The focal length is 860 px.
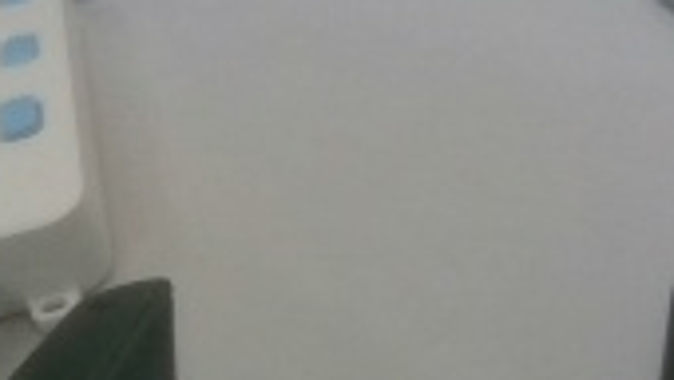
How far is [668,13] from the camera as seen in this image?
31.5 centimetres

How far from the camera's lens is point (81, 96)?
0.278 metres

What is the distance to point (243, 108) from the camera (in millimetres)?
299

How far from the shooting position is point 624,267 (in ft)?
0.747

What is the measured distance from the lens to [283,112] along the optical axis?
0.296 metres

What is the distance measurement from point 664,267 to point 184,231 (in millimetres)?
135

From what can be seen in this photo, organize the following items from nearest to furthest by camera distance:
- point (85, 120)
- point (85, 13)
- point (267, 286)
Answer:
point (267, 286), point (85, 120), point (85, 13)

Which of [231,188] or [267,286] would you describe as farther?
[231,188]

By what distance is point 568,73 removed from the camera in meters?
0.295

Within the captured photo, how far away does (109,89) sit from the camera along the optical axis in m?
0.318

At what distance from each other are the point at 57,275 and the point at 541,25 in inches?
7.53

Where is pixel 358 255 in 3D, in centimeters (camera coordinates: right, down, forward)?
(0.6, 1.9, 24.1)

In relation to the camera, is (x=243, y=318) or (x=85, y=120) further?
(x=85, y=120)

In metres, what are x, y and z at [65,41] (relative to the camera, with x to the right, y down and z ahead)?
(-0.089, -0.048, 0.288)

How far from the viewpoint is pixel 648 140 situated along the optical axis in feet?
0.868

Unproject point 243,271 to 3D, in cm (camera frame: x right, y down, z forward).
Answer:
(-2.6, 2.3, 24.2)

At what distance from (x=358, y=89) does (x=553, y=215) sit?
8.8 centimetres

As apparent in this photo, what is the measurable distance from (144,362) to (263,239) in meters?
0.163

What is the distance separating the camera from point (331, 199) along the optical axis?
0.260 m

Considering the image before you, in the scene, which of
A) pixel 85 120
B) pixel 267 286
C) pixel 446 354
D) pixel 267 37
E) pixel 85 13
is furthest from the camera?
pixel 85 13

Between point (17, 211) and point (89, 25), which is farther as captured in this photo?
point (89, 25)

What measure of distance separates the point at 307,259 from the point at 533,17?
14.1cm

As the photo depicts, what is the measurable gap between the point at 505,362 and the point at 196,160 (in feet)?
0.407
